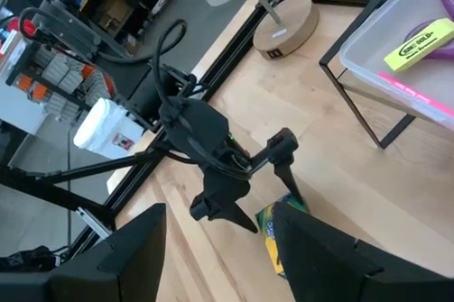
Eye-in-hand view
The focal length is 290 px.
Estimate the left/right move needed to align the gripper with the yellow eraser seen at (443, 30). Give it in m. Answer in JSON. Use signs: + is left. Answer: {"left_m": -0.187}
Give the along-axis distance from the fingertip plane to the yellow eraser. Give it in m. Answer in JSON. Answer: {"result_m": 0.154}
